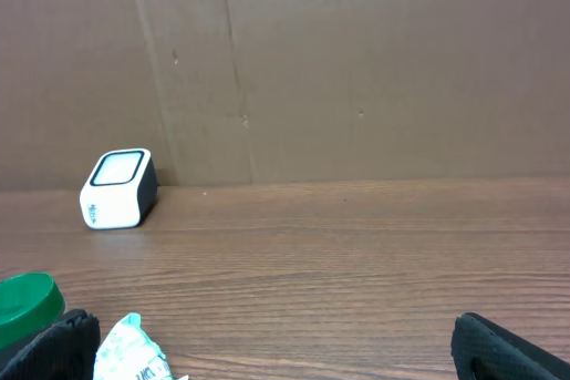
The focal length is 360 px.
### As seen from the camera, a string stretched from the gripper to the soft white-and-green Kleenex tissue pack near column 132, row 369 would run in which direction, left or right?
left

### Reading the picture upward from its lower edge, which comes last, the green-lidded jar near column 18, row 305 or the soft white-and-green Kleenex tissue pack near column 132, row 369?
the green-lidded jar

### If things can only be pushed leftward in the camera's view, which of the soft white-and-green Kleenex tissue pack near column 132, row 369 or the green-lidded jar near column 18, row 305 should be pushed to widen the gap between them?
the green-lidded jar

